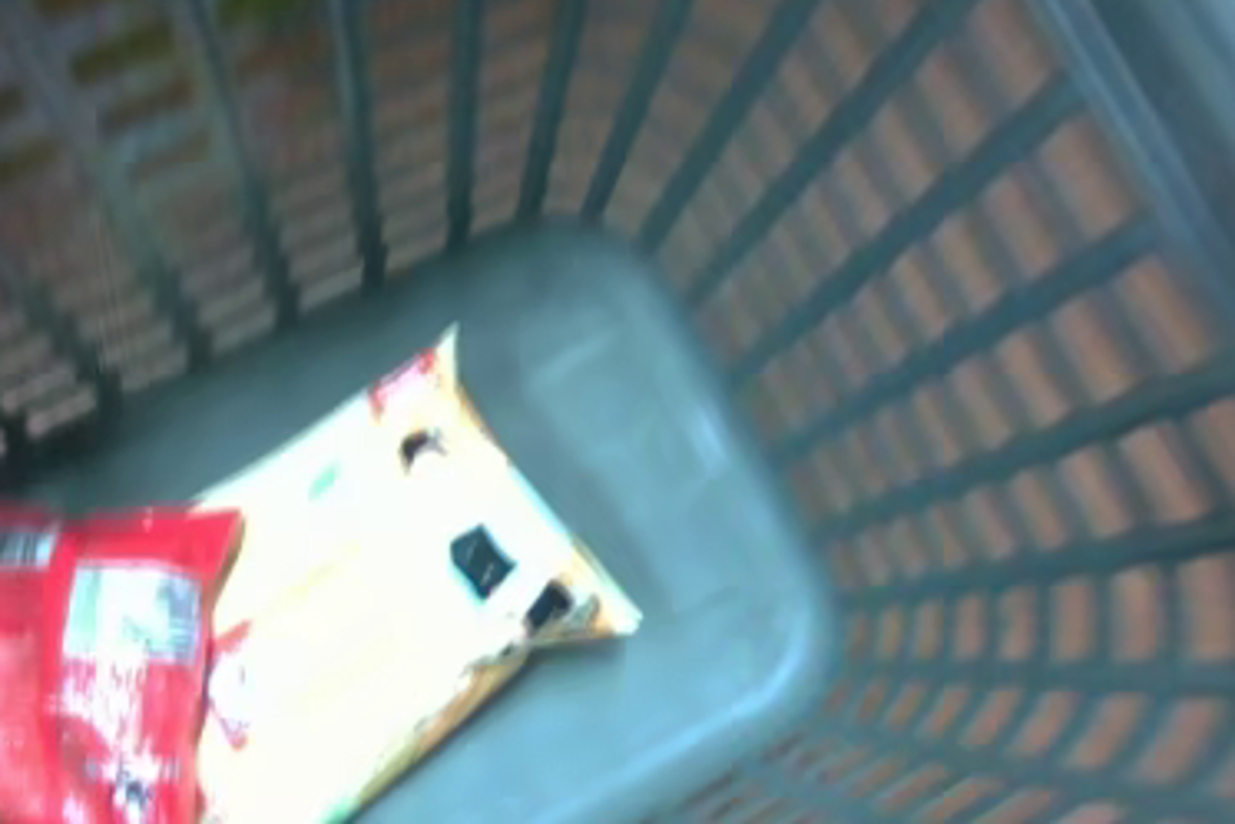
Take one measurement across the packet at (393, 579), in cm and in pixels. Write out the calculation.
Physical span ≈ 13.5 cm
Opposite edges: (209, 702), (532, 488)
Span in the image = sqrt((532 - 209)^2 + (702 - 488)^2) = 387 px
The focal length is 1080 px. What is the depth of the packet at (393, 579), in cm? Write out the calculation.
Distance from the camera = focal length * physical span / span in the image = 1080 * 13.5 / 387 = 37.7 cm
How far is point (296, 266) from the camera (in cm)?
37.4
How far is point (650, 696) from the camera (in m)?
0.415
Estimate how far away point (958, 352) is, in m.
0.301
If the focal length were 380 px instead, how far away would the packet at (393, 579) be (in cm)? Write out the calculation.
Distance from the camera = focal length * physical span / span in the image = 380 * 13.5 / 387 = 13.3 cm
